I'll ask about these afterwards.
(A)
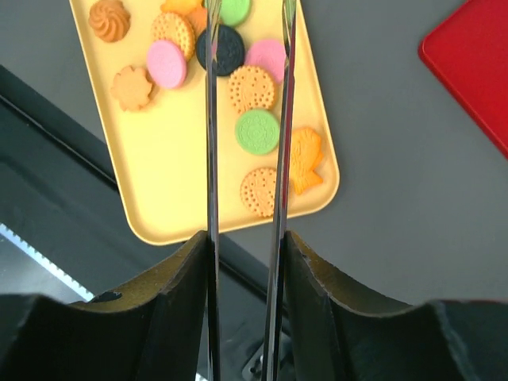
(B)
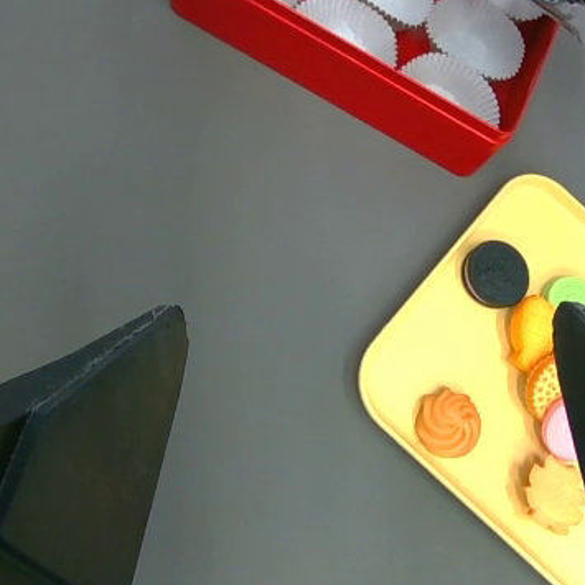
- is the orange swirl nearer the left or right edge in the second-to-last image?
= left
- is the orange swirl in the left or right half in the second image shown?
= right
